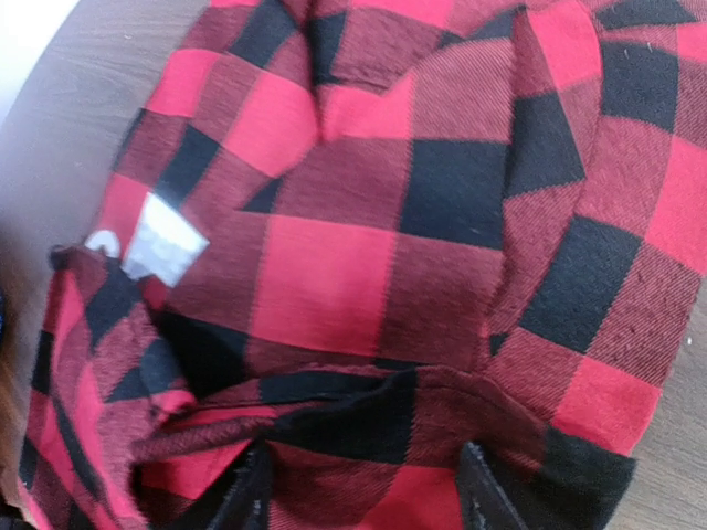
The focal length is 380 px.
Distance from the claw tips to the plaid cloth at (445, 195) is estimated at 0.08 meters.
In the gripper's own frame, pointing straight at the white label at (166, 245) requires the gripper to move up.
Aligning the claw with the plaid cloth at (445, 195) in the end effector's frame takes 0.02 meters to the right and 0.06 meters up.
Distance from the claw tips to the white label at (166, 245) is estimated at 0.12 meters.
